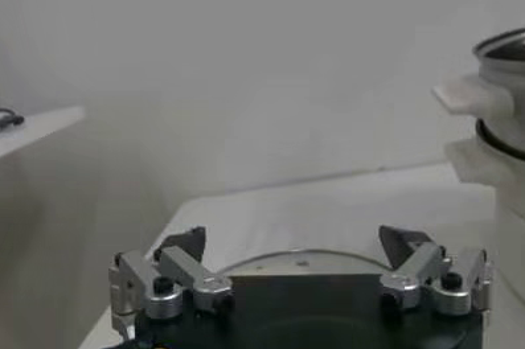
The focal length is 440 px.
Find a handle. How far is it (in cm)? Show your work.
Pixel: (468, 95)
Opposite edges: (435, 96), (512, 96)
Span in pixels = 512 - 435 = 77 px
True span ≈ 6.1 cm
Distance from the camera = focal length × true span / span in pixels = 440 × 6.1 / 77 = 34.9 cm
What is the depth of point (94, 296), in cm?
86.8
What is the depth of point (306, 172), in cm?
75.4
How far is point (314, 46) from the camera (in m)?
0.698
